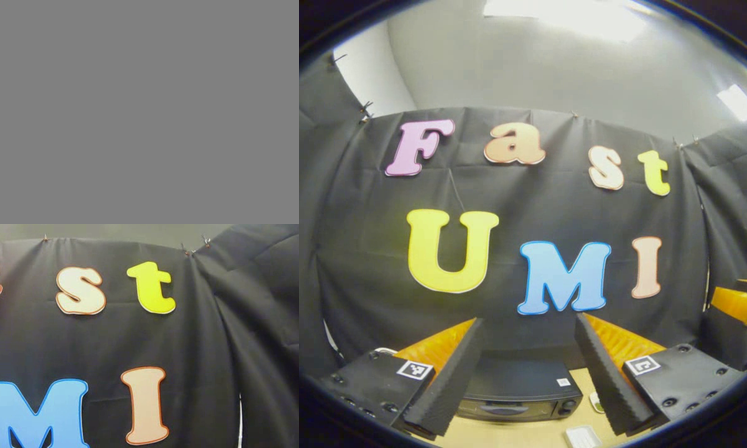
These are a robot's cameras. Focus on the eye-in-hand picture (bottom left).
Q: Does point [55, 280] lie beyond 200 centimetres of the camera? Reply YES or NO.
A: NO
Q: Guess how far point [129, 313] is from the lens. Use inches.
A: 30.9 inches
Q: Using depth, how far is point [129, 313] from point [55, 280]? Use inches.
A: 12.1 inches
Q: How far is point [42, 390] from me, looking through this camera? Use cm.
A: 56.4 centimetres
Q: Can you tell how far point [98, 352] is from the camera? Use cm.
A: 68.3 centimetres
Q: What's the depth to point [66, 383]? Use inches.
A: 23.9 inches
